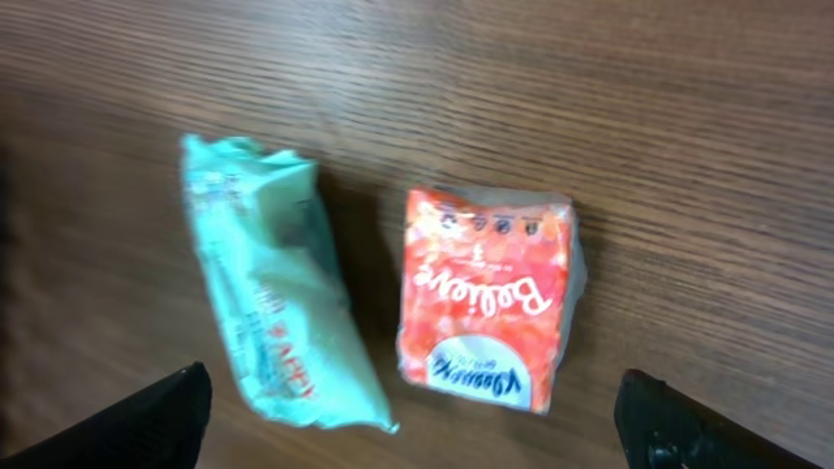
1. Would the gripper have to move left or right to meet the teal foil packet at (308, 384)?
left
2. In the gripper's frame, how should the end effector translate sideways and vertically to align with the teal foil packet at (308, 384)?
3.6 cm left / 3.6 cm down
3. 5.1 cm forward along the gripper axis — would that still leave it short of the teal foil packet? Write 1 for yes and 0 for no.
0
